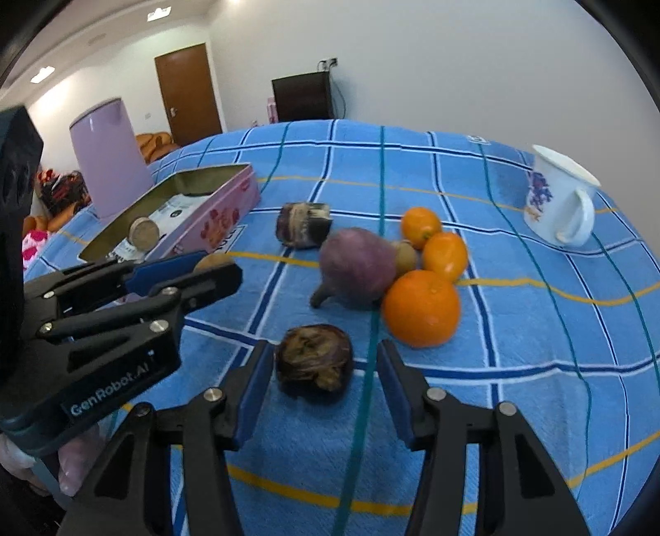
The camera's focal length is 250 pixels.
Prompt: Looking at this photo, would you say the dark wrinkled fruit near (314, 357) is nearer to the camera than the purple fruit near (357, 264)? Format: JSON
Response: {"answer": true}

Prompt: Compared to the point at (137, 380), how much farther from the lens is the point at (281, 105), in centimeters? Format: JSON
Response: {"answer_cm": 176.1}

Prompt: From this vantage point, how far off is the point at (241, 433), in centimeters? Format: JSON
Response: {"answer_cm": 6.2}

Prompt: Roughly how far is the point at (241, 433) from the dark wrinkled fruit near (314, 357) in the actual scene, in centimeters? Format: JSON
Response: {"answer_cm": 5.3}

